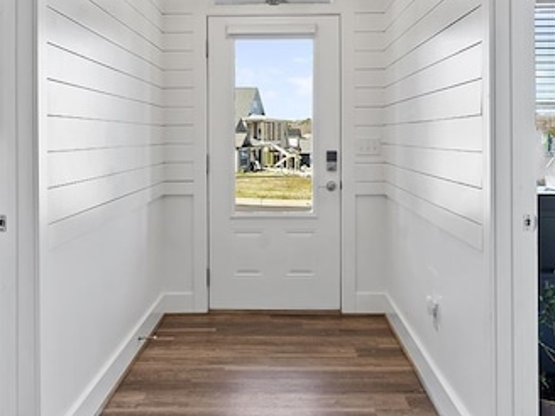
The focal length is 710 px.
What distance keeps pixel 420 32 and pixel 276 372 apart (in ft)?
5.82

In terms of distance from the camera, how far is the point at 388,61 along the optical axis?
14.1 feet

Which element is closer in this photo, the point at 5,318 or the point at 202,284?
the point at 5,318

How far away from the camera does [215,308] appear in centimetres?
466

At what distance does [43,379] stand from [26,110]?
858 mm

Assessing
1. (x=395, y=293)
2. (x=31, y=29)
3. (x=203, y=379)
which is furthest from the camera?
(x=395, y=293)

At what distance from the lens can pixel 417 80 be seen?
3.38 meters

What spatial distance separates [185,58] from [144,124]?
771 millimetres

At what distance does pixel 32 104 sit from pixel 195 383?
5.50 ft

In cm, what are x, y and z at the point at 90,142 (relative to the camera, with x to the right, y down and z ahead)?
(-75, -26, 281)

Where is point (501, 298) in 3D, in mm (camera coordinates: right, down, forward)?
(701, 281, 2222)

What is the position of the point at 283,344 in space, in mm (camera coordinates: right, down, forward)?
(33, 753, 3965)

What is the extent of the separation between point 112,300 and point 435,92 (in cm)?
173

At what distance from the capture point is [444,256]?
9.61 feet

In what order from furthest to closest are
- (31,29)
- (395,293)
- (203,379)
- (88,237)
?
(395,293)
(203,379)
(88,237)
(31,29)

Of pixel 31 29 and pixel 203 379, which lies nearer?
pixel 31 29

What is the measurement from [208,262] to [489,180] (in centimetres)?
271

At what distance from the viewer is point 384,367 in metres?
3.58

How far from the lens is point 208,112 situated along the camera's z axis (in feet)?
15.0

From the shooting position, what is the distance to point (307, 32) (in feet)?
14.8

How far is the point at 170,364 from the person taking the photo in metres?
3.63

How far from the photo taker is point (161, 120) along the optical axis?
4451mm

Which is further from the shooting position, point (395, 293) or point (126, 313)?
point (395, 293)
